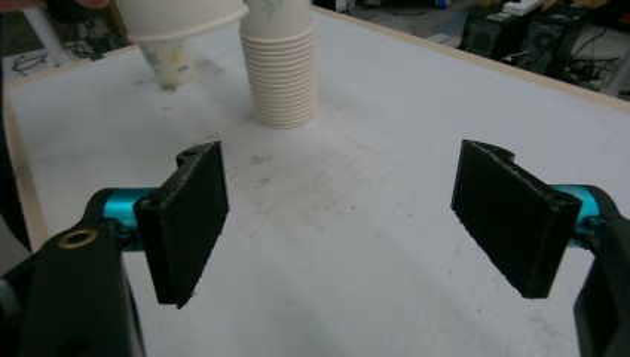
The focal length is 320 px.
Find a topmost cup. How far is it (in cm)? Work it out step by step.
Position in the image: (158, 20)
Opposite edges: (124, 21), (231, 21)
Apparent size = 231 - 124 = 107 px
True size ~ 5.6 cm
Depth = focal length * true size / apparent size = 320 * 5.6 / 107 = 16.7 cm
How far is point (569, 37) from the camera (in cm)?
142.2
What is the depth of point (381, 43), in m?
0.502
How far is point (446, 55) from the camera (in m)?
0.461
